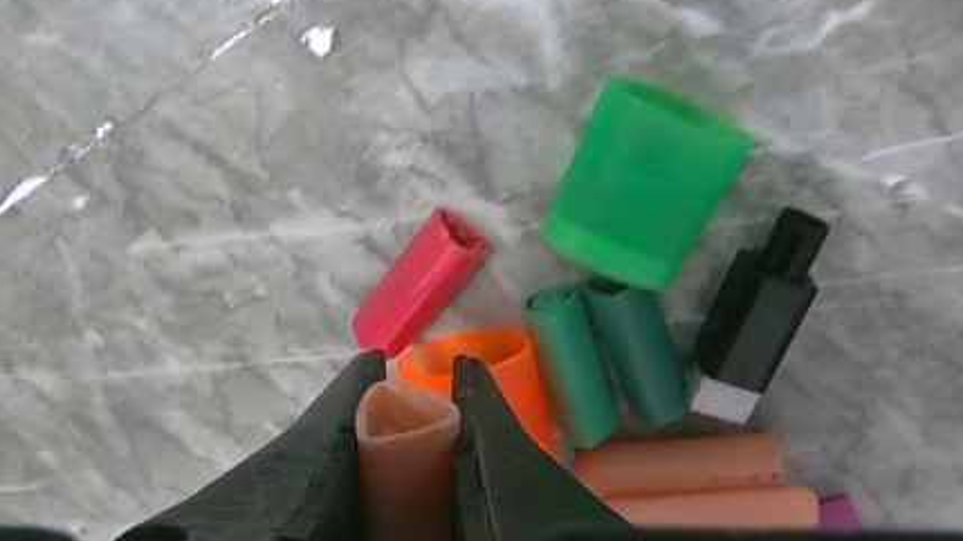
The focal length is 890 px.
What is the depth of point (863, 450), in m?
0.179
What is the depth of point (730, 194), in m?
0.160
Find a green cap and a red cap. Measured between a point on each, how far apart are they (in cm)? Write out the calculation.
Green cap: at (652, 169), depth ≈ 14.6 cm
Red cap: at (447, 248), depth ≈ 16.3 cm
Offset across the image ≈ 3.6 cm
Depth offset = 16.3 - 14.6 = 1.7 cm
Straight-line distance = sqrt(offset across the image^2 + depth offset^2) = sqrt(3.6^2 + 1.7^2) = 4.0 cm
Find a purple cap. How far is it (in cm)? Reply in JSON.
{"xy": [838, 508], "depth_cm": 18.1}
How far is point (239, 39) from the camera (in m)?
0.160
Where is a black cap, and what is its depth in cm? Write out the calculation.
Pixel: (768, 292)
Edges: (723, 380), (806, 214)
Size in the image = sqrt((806 - 723)^2 + (380 - 214)^2) = 186 px
True size ≈ 3.4 cm
Distance from the camera = focal length * true size / size in the image = 890 * 3.4 / 186 = 16.3 cm
